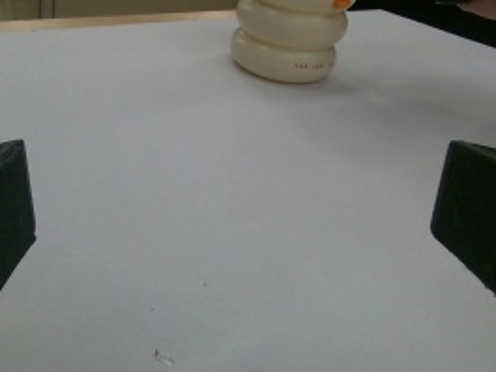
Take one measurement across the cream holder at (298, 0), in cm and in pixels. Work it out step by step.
Actual span ≈ 9.6 cm
Edge pixels: (238, 9), (345, 29)
Span in the image = √((345 − 238)² + (29 − 9)²) = 109 px
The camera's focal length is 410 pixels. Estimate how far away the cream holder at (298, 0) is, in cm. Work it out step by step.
Distance from the camera = focal length × actual span / span in the image = 410 × 9.6 / 109 = 36.1 cm
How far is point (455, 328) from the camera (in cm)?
17.3
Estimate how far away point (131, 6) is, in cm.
161.3
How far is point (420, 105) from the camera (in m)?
0.377
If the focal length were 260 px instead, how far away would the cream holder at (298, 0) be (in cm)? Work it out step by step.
Distance from the camera = focal length × actual span / span in the image = 260 × 9.6 / 109 = 22.9 cm
